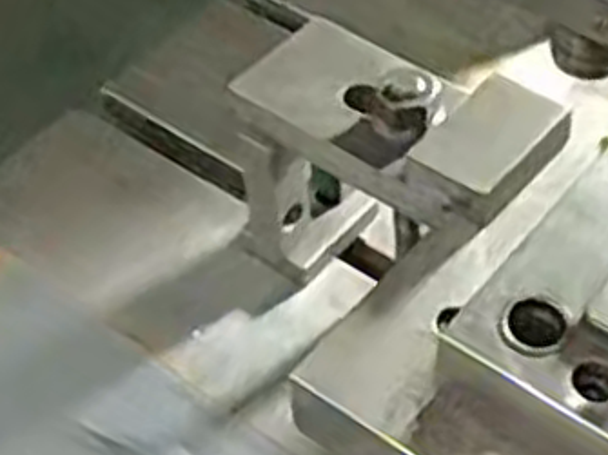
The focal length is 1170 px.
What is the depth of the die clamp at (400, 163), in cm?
69.1
